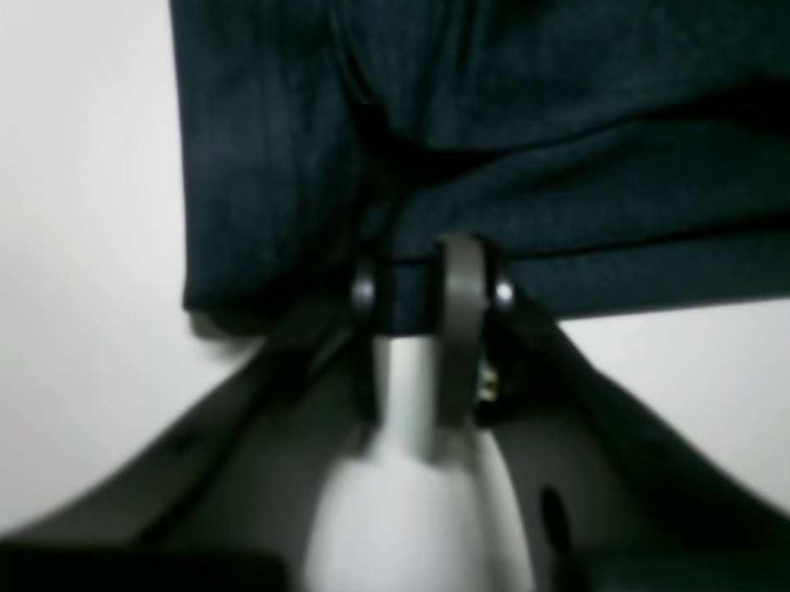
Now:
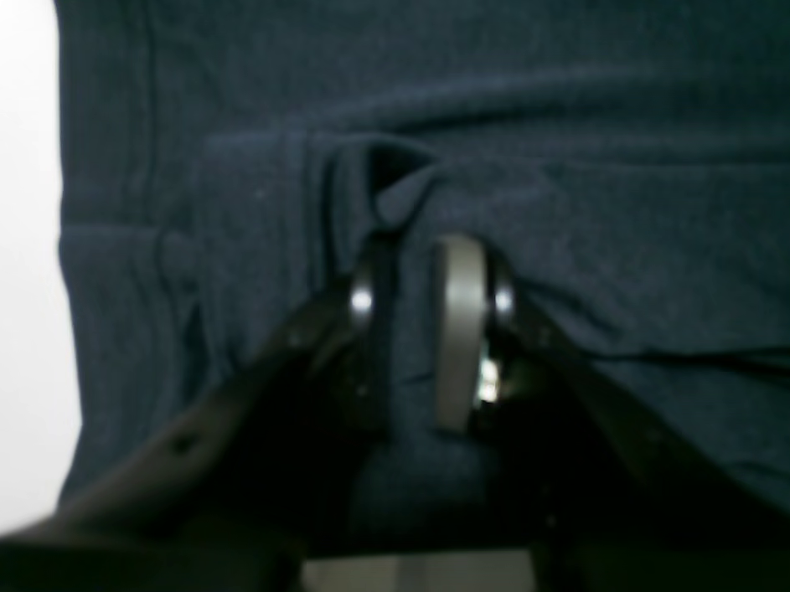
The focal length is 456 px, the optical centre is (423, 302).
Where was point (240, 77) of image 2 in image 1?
out of view
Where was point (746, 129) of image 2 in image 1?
out of view
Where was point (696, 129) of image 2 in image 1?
out of view
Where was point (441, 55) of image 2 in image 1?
out of view
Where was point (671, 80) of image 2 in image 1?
out of view
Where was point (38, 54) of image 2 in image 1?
out of view
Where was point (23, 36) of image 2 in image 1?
out of view
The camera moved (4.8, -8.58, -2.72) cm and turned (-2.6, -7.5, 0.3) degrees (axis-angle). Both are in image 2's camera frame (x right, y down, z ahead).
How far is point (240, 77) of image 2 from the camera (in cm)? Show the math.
Match in image 1: out of view, so can't triangulate
Depth ≈ 12.6 cm
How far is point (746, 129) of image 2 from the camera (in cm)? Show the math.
Match in image 1: out of view, so can't triangulate
Depth ≈ 12.2 cm
